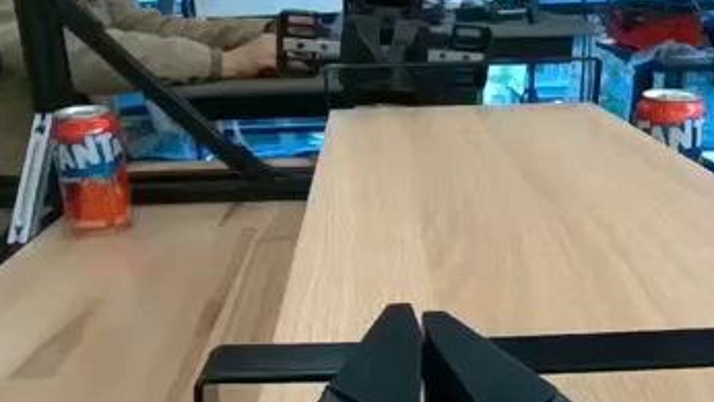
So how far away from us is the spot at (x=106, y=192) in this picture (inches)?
approx. 27.2 in
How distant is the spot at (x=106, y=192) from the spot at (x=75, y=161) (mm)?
approx. 43 mm
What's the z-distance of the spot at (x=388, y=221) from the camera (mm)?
approx. 273 mm
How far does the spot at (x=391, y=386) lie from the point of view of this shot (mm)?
approx. 74 mm
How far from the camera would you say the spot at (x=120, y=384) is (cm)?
approx. 42.9 cm
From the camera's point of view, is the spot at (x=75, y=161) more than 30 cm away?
yep
